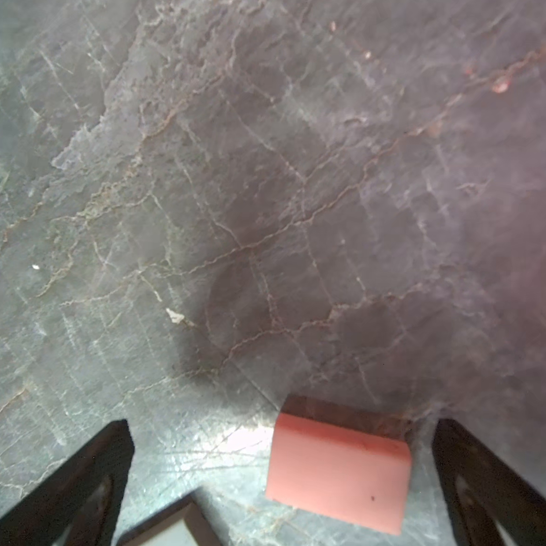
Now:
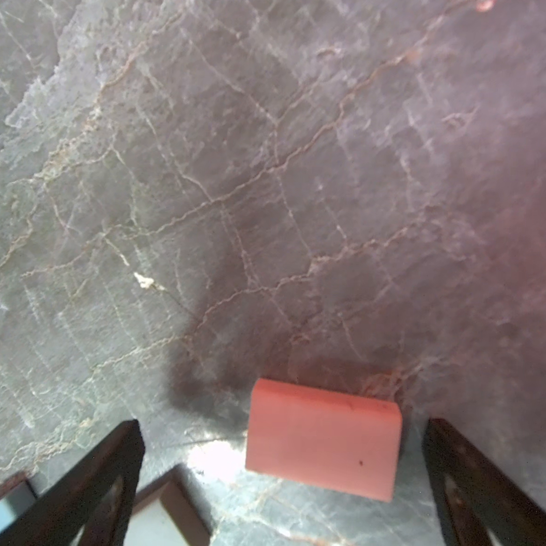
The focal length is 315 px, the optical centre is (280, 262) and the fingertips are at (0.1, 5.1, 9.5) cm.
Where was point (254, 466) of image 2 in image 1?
[272, 493]
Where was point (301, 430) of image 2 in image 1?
[318, 463]
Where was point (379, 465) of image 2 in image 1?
[388, 501]
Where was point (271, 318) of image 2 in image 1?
[292, 357]
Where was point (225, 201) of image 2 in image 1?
[254, 248]
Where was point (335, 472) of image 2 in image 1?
[348, 505]
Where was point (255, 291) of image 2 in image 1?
[279, 332]
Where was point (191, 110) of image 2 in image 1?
[225, 164]
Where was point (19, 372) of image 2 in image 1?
[54, 393]
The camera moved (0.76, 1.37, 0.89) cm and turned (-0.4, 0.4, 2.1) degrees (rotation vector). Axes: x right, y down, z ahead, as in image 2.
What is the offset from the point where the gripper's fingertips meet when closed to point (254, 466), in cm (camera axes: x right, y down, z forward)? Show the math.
In image 1: (272, 493)
Lens distortion: small, but non-square pixels can throw off triangulation
Depth ~ 9.8 cm
Right of the camera ~ -0.8 cm
Down from the camera ~ 5.9 cm
From the fingertips = (right, down, depth) - fingertips = (-0.8, 5.9, 9.8) - (0.1, 5.1, 9.5) = (-0.9, 0.8, 0.3) cm
Would the fingertips close on that exact spot? yes
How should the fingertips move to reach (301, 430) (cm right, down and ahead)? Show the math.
In image 1: (318, 463)
Lens distortion: small, but non-square pixels can throw off triangulation
Depth ~ 9.5 cm
Right of the camera ~ 0.6 cm
Down from the camera ~ 4.7 cm
From the fingertips = (right, down, depth) - fingertips = (0.6, 4.7, 9.5) - (0.1, 5.1, 9.5) = (0.5, -0.4, 0.0) cm
Would the fingertips close on that exact spot? yes
